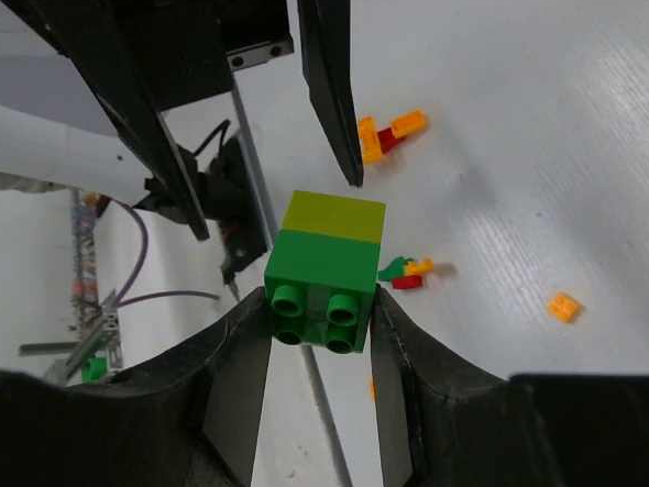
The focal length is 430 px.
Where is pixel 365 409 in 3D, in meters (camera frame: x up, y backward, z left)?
(-0.165, -0.430, -0.041)

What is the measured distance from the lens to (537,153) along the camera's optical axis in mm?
339

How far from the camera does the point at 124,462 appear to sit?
0.176ft

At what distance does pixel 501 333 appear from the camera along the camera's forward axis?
0.343 metres

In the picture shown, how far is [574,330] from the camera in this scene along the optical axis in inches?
12.02

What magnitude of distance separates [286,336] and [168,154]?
82mm

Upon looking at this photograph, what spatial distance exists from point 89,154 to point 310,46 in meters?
0.363

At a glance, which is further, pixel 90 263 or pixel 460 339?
pixel 90 263

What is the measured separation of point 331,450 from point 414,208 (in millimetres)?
265

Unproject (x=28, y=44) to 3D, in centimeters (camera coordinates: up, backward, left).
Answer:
(12.8, -27.9, 19.0)

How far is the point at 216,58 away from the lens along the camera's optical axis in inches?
7.85

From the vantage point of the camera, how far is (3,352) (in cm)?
191.7

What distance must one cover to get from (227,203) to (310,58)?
422 millimetres

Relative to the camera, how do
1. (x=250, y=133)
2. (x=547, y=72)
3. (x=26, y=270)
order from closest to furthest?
(x=547, y=72) < (x=250, y=133) < (x=26, y=270)

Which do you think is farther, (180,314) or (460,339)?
(180,314)

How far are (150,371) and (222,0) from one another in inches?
6.88

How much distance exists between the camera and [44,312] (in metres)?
2.087

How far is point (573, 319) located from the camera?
1.007 ft

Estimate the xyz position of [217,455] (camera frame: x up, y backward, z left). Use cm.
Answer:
(-3.9, -8.0, 2.0)

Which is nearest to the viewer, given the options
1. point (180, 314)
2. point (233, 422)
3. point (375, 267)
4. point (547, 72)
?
point (233, 422)

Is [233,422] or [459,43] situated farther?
[459,43]

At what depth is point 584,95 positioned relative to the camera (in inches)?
12.54

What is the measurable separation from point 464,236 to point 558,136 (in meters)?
0.108
